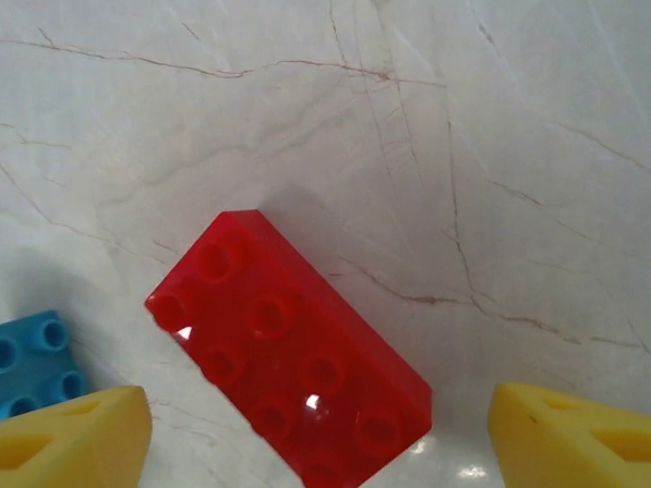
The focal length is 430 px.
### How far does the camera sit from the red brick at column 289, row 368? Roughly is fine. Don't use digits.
nine centimetres

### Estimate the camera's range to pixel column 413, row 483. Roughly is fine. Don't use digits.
eleven centimetres

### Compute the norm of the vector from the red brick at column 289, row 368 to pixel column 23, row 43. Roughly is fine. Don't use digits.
twelve centimetres

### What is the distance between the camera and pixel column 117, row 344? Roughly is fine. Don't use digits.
thirteen centimetres

